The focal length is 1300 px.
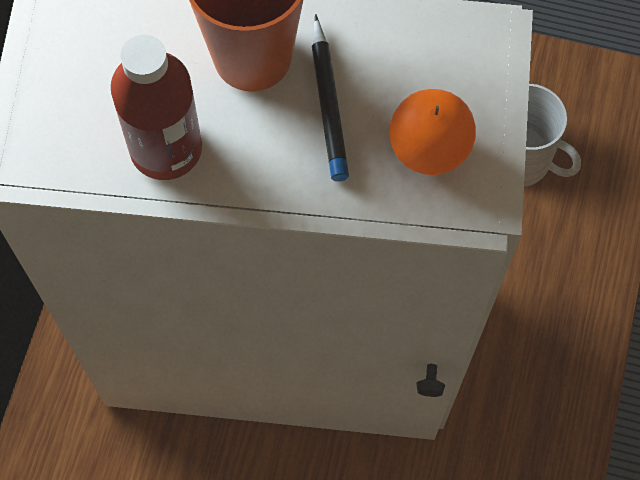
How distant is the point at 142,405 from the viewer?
59.82 inches

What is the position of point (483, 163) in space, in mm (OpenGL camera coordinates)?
(124, 58, -981)

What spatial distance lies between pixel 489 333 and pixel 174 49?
0.701m

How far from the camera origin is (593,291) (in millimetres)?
1600

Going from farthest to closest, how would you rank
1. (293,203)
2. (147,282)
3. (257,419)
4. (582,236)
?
(582,236)
(257,419)
(147,282)
(293,203)

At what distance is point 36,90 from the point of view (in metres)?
1.001

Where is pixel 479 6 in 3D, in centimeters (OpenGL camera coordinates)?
(12.7, 18.6, -103.1)

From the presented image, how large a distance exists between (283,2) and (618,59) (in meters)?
0.857

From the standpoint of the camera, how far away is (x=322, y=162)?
980mm

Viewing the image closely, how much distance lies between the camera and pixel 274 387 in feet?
4.532

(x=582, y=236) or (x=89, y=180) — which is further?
(x=582, y=236)

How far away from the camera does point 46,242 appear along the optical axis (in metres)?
1.037

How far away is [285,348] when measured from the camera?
48.91 inches

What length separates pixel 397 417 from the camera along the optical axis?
144.7 centimetres

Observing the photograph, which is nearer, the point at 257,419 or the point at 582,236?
the point at 257,419

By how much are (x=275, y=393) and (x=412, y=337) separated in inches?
11.05

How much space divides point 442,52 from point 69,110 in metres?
0.293

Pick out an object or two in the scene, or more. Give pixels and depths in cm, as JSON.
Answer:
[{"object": "marker", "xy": [329, 105], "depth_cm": 98.3}]
